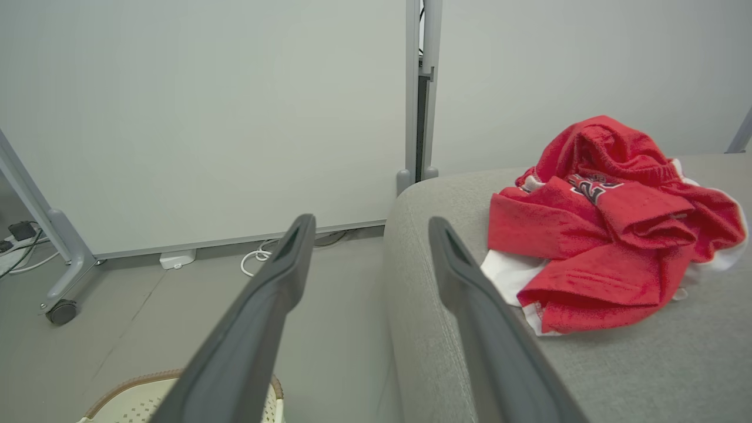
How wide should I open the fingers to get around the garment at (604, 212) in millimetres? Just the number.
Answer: 184
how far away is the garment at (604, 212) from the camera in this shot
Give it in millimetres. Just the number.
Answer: 227
